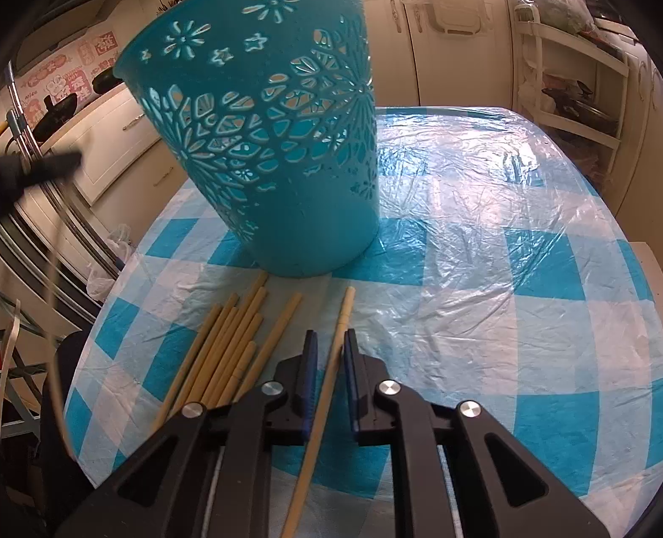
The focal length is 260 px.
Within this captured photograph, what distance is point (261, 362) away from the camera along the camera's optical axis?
129mm

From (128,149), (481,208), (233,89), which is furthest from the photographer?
(128,149)

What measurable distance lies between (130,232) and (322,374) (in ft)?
3.937

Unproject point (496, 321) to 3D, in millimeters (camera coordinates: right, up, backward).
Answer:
(85, -27, -113)

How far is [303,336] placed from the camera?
13.7 centimetres

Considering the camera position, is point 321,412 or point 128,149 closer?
point 321,412

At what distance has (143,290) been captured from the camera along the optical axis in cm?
19.7

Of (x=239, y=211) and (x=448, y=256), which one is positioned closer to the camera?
(x=239, y=211)

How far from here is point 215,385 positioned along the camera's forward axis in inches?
4.88

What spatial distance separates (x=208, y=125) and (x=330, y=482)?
153 millimetres

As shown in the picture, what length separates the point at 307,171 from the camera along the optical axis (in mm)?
103

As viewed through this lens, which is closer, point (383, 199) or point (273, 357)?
point (273, 357)

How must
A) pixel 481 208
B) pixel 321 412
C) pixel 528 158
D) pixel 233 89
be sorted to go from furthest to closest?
pixel 528 158, pixel 481 208, pixel 321 412, pixel 233 89

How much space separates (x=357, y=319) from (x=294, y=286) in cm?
4.7

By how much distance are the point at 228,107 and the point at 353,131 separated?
5.4cm

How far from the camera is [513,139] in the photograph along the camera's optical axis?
210mm

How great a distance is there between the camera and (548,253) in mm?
125

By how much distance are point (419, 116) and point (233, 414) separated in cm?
34.7

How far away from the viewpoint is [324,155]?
101 mm

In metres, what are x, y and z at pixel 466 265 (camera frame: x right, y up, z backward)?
(0.080, 0.003, -0.139)

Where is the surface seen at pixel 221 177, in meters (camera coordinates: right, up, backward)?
(-0.047, 0.040, -0.099)

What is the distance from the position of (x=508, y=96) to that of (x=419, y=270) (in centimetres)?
97.6

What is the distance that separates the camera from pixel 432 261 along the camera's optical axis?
14.7cm
